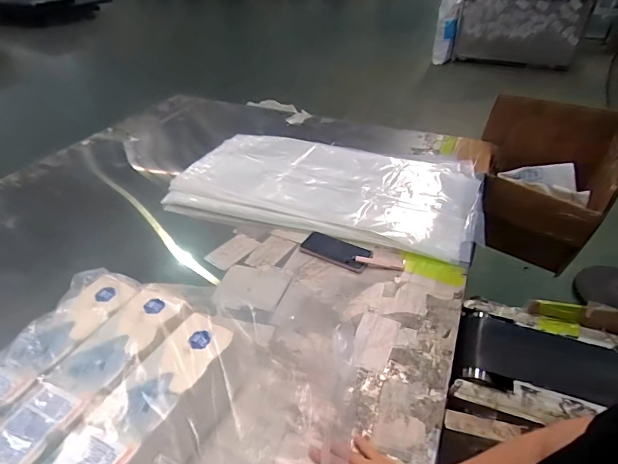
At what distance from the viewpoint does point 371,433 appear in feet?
2.06

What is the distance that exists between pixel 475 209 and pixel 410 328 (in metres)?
0.49

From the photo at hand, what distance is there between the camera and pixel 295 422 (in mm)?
644

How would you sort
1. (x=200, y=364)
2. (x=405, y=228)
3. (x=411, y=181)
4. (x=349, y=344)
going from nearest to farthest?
1. (x=200, y=364)
2. (x=349, y=344)
3. (x=405, y=228)
4. (x=411, y=181)

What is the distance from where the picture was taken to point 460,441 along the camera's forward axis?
0.64 m

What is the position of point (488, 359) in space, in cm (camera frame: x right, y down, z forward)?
(31.7, 22.6, 72.3)

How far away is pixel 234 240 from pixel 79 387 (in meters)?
0.51

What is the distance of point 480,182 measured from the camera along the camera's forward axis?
1210mm

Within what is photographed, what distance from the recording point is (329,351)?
760mm

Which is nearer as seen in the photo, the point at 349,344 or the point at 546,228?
the point at 349,344

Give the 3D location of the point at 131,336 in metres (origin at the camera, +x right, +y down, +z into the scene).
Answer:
(-0.276, 0.162, 0.630)

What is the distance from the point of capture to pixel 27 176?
1.23m

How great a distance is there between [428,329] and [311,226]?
38.4cm

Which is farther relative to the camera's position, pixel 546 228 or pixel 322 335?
pixel 546 228

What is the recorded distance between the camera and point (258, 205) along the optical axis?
1.09 m

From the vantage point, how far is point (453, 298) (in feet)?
2.80

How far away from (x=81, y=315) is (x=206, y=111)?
111.4 cm

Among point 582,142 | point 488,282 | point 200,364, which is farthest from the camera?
point 488,282

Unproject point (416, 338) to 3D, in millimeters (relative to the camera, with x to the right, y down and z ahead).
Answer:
(205, 202, 773)

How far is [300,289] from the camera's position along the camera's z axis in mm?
881

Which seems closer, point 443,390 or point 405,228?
point 443,390

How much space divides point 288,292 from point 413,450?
0.38 meters

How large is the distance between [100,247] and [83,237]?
0.05 meters
